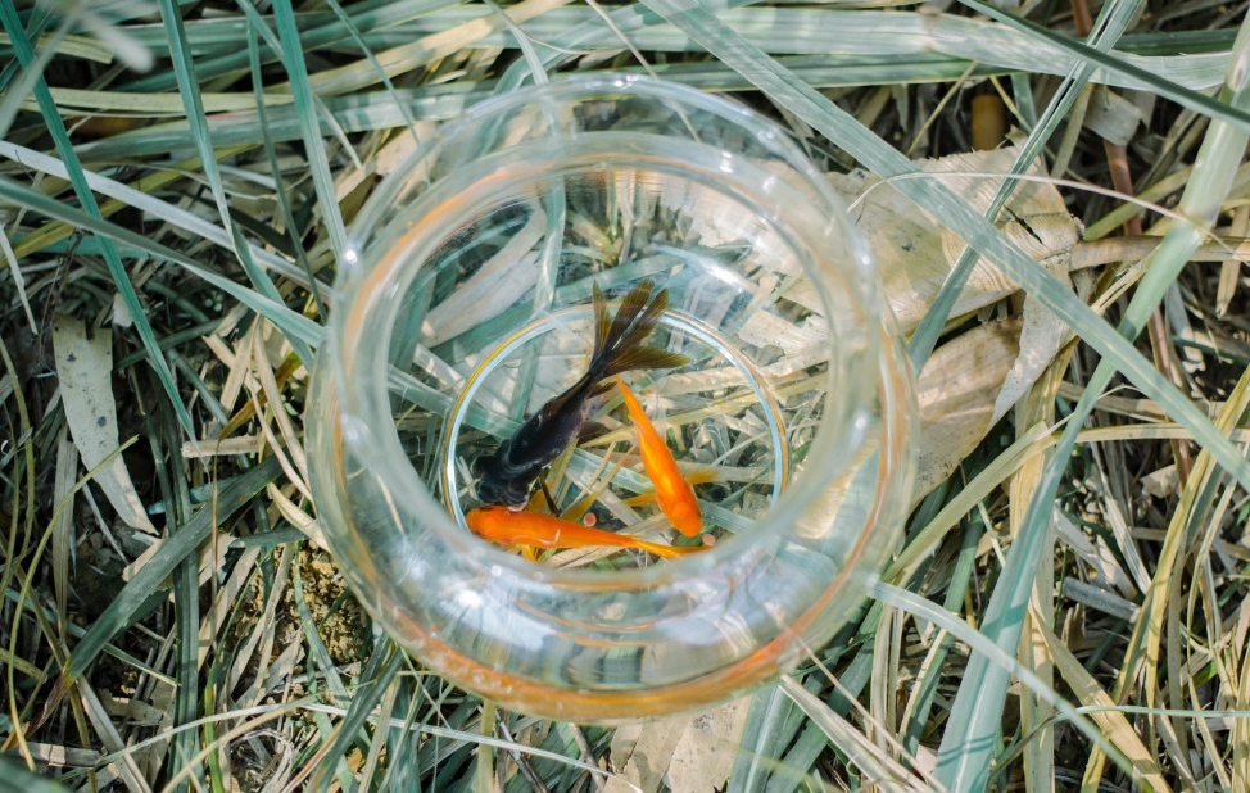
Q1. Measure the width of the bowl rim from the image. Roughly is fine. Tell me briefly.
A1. The true width of the bowl rim is 108mm.

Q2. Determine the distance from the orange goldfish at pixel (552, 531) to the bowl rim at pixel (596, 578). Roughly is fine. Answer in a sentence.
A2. Going straight from the orange goldfish at pixel (552, 531) to the bowl rim at pixel (596, 578) covers 34mm.

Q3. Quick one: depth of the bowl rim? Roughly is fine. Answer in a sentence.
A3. The distance from the camera to the bowl rim is 252mm.

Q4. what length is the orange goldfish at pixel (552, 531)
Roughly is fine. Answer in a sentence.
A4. A ruler laid along the orange goldfish at pixel (552, 531) would read about 54mm.

